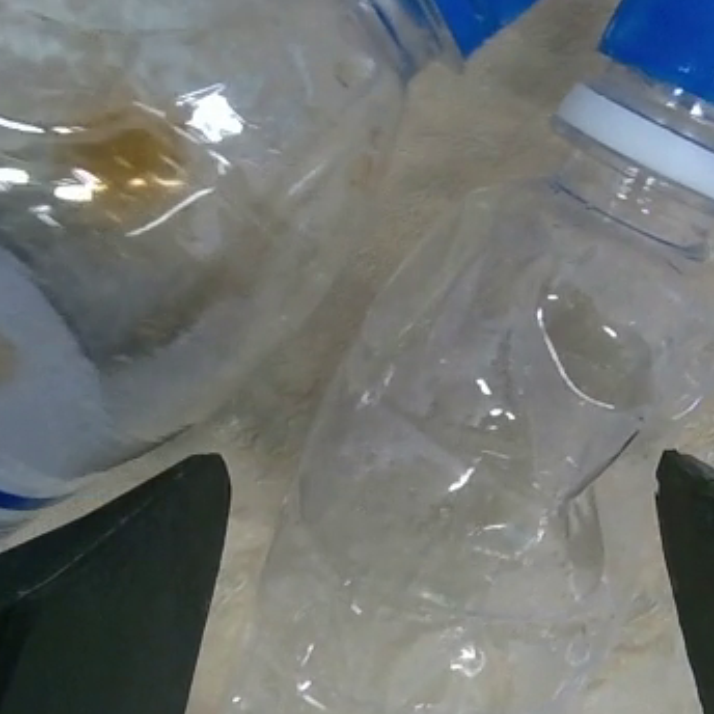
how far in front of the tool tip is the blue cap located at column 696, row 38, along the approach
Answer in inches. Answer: about 0.7 inches
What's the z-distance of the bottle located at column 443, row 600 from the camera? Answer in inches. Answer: about 7.5 inches
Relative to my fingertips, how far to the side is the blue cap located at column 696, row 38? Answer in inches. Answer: right: 1.3 inches
